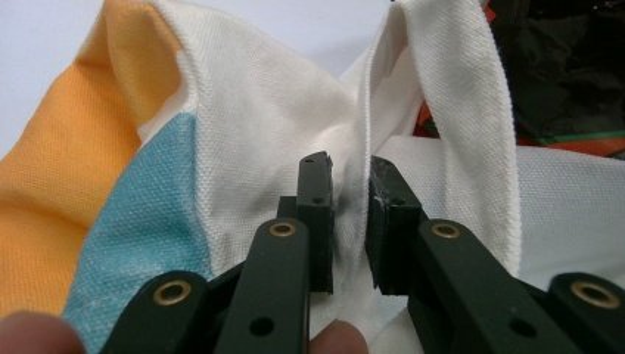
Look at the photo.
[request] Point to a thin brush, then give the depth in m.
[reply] I don't see a thin brush.
[request] what is distance of the tote bag near 257,111 to the camera
Use a full sentence.
[reply] From where the picture was taken, the tote bag near 257,111 is about 0.122 m away.
[request] which one closer to camera, the point at 261,239 or the point at 553,173? Use a full sentence.
[reply] Of the point at 553,173 and the point at 261,239, the one nearer the lens is the point at 261,239.
